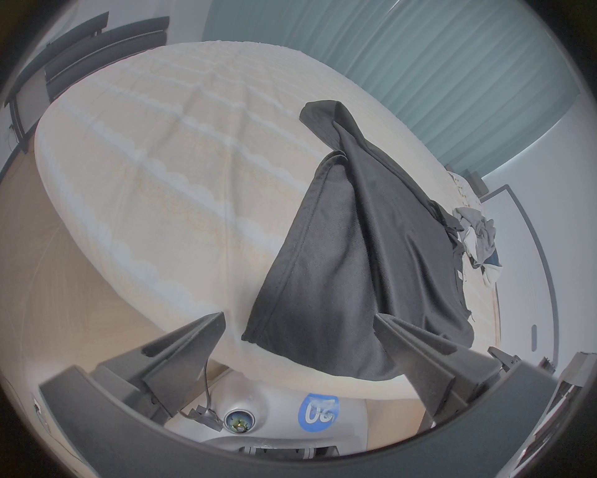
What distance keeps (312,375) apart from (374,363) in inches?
2.66

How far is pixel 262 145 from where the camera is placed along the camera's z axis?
174 mm

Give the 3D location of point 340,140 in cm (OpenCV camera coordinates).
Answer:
(7.0, -16.2, 23.7)

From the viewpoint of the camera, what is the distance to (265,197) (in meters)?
0.15

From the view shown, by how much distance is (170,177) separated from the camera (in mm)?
117

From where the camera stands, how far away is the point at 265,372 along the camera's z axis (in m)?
0.11

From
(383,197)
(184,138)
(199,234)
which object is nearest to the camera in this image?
(199,234)

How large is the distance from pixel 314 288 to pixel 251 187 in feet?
0.35

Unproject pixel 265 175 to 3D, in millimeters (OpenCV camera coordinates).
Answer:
(-33, -65, 158)

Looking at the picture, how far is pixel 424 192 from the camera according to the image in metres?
0.33

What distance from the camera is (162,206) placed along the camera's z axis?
10.7cm

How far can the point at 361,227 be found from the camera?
18.3 cm

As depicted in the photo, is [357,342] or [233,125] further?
[233,125]

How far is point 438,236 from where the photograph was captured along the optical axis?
0.29 m

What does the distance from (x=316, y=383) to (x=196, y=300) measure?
0.12 meters

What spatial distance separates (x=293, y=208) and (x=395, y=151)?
0.44 metres

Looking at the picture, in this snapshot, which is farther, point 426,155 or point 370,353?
point 426,155

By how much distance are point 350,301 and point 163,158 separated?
0.23 metres

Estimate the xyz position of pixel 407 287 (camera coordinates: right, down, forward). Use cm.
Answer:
(14.6, 6.4, 18.4)

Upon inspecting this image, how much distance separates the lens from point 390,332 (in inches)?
2.70

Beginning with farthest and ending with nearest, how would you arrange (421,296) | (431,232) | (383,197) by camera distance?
1. (431,232)
2. (383,197)
3. (421,296)

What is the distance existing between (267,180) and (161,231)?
106mm
